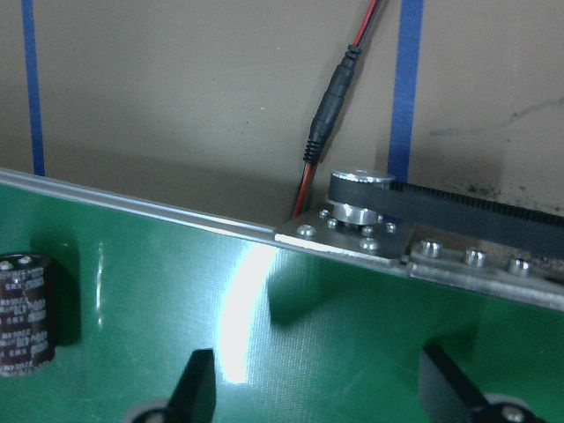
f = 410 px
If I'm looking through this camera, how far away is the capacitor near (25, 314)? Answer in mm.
186
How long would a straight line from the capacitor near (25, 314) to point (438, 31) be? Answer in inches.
9.0
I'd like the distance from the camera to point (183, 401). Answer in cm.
11.4
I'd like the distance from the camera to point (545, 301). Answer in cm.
12.5
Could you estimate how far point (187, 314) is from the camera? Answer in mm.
177
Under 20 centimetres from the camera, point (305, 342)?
Yes.
